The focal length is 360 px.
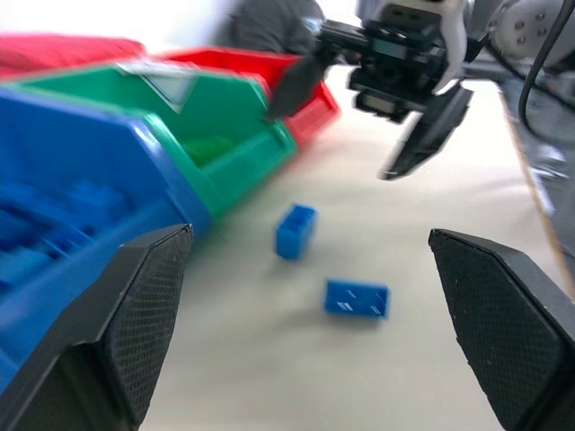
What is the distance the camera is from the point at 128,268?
0.069 meters

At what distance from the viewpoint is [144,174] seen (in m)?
0.193

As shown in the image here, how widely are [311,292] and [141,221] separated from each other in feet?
0.328

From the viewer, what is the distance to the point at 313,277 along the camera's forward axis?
0.216 m

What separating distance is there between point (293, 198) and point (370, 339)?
14.1 cm

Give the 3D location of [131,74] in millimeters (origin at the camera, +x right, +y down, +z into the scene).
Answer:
(-137, -126, 310)

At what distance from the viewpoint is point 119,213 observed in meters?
0.207

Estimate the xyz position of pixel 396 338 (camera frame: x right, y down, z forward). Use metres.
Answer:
(0.055, 0.061, 0.178)

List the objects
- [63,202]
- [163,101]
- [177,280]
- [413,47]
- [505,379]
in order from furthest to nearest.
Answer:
[163,101] > [63,202] > [413,47] > [177,280] > [505,379]

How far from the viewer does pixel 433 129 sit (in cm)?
20.0

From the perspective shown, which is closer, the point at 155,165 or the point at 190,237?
the point at 190,237

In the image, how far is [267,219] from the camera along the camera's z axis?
265mm

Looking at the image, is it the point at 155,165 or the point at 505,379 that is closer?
the point at 505,379

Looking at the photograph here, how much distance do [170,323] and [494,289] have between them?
72 mm

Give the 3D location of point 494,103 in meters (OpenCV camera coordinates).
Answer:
(0.333, -0.182, 0.561)

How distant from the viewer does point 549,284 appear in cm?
6.7

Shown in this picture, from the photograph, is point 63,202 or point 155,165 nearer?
point 155,165

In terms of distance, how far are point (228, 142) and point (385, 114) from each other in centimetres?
13.5

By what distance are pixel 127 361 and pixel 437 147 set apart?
0.193m

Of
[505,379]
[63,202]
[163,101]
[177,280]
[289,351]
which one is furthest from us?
[163,101]

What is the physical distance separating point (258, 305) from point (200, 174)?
0.270 feet

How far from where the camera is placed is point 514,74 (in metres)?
0.266

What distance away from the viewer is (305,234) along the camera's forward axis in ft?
0.745
